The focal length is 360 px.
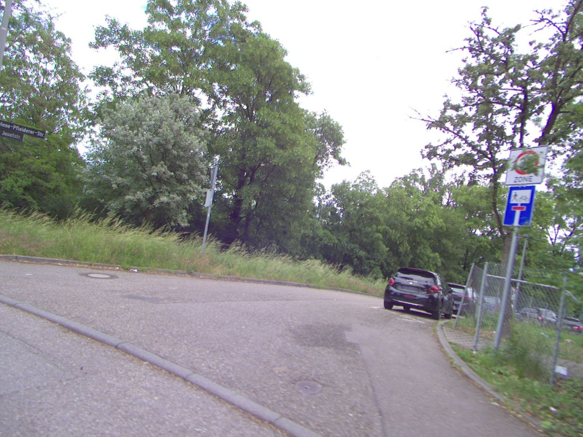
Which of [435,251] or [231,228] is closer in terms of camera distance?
[231,228]

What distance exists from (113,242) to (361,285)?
13461 mm

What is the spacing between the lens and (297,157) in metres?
18.2

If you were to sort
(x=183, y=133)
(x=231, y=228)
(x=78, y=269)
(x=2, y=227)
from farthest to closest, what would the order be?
(x=231, y=228)
(x=183, y=133)
(x=2, y=227)
(x=78, y=269)

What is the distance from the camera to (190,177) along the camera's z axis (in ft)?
54.8

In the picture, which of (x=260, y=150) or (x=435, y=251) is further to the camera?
(x=435, y=251)

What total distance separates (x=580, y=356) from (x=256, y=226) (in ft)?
67.5

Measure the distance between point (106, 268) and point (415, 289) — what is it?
8.78 metres

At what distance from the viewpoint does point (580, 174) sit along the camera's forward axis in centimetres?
2212

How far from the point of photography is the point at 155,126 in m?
14.3

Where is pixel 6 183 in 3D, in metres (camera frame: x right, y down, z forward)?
(-11.98, -1.40, 14.78)

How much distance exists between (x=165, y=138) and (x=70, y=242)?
6183 millimetres

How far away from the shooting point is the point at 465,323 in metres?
10.7

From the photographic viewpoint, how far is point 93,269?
8.58 meters

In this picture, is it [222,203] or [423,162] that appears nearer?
[423,162]

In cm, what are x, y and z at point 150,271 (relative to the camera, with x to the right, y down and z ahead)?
(-386, 139, 970)

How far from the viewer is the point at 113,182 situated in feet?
45.5

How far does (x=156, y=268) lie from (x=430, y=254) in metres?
34.1

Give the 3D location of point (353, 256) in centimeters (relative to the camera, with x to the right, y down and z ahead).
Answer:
(578, 343, 3349)

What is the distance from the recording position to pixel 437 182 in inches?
2489

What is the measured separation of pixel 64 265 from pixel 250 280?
217 inches

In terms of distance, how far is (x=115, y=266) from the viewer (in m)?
9.14

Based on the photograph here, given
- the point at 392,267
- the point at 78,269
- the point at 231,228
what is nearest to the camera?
the point at 78,269
